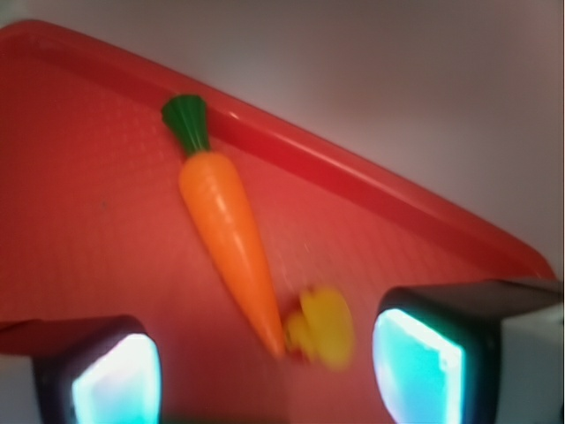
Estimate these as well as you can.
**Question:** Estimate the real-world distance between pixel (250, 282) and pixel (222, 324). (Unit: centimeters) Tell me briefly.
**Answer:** Close to 2.9cm.

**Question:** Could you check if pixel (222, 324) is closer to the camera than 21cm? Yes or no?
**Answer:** yes

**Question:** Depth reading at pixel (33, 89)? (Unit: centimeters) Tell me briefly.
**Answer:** Roughly 17.1cm from the viewpoint.

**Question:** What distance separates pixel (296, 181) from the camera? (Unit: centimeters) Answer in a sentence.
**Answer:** Its depth is about 17.6cm.

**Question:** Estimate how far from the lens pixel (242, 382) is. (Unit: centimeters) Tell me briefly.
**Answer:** About 14.6cm.

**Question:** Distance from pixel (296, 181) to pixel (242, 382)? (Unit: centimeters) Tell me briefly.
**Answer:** Close to 11.4cm.

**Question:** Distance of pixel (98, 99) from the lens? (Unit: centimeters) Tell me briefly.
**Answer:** About 17.4cm from the camera.

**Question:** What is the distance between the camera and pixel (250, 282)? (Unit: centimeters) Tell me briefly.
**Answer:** 14.7cm, roughly.

